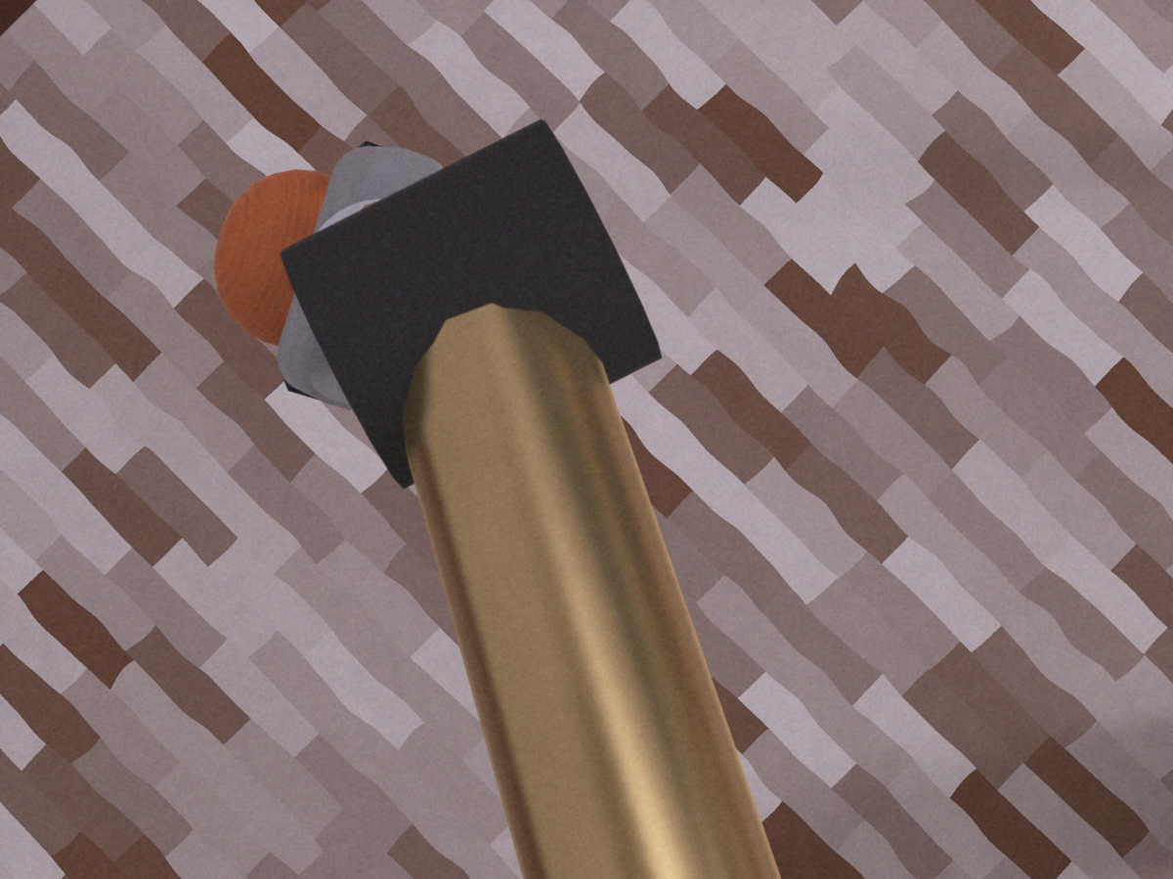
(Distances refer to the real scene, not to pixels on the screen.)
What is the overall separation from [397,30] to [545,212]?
47.4 centimetres

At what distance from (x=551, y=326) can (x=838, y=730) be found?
48.7 cm

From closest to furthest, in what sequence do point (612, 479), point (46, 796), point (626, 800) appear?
point (626, 800) → point (612, 479) → point (46, 796)

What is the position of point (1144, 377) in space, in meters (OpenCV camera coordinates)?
(0.275, -0.031, 1.071)

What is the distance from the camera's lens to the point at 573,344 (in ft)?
2.08

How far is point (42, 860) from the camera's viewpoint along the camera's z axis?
3.492 ft

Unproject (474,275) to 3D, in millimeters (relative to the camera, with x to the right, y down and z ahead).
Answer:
(-32, -47, 629)

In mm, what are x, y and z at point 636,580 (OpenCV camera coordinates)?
(13, 38, 582)

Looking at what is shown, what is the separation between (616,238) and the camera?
3.522ft

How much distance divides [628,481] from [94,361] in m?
0.53

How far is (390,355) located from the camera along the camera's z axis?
2.063 ft

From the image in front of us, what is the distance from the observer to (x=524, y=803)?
0.56 metres

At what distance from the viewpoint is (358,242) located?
25.23 inches

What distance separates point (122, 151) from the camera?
3.528 feet

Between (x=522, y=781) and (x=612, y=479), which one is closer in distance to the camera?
(x=522, y=781)

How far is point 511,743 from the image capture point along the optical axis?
0.57 m

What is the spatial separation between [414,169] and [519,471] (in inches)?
8.16

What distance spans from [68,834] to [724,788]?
0.60m

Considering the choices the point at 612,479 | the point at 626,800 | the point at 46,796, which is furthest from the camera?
the point at 46,796

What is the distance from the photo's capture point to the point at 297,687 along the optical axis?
1.07 m

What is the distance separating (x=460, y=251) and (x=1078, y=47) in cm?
54.4
